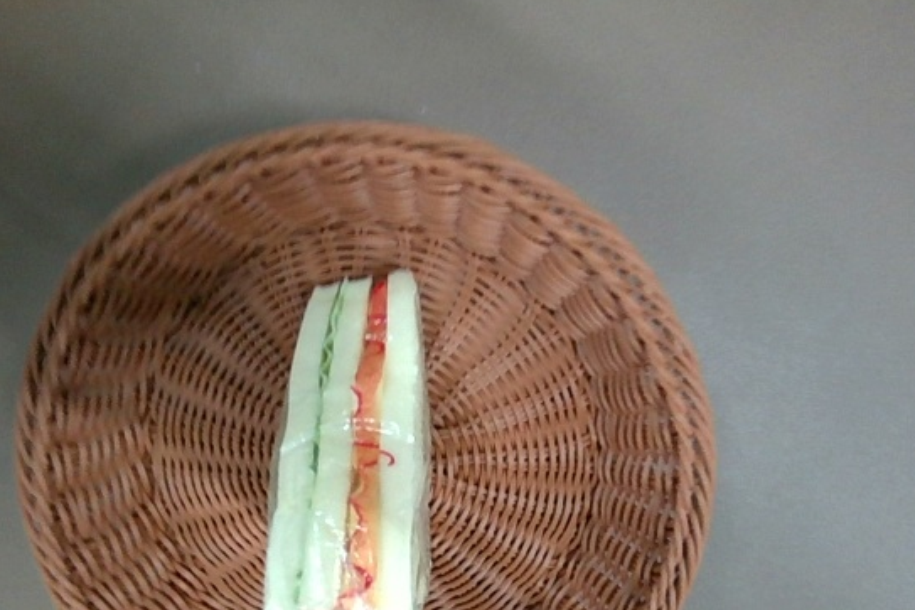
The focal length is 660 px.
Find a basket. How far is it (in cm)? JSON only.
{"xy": [563, 388], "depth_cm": 30.7}
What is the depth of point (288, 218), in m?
0.280
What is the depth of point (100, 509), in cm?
29.1
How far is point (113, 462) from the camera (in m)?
0.296
